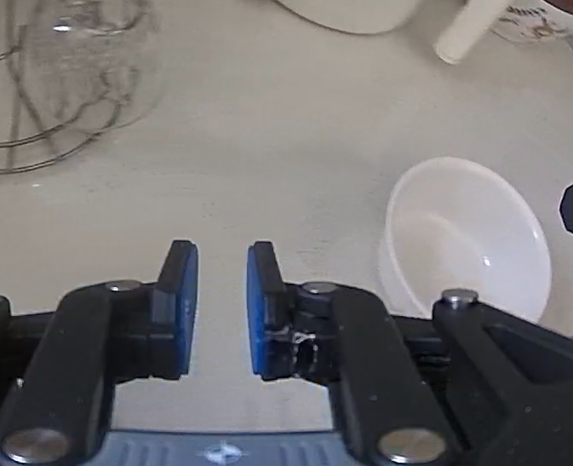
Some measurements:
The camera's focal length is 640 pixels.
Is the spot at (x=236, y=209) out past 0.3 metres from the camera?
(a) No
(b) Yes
b

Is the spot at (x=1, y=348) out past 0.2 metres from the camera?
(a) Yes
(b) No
b

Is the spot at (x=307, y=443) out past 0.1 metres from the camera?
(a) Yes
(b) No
b

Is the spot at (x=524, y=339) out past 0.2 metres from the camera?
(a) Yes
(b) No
b

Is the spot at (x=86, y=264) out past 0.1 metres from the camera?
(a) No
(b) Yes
b

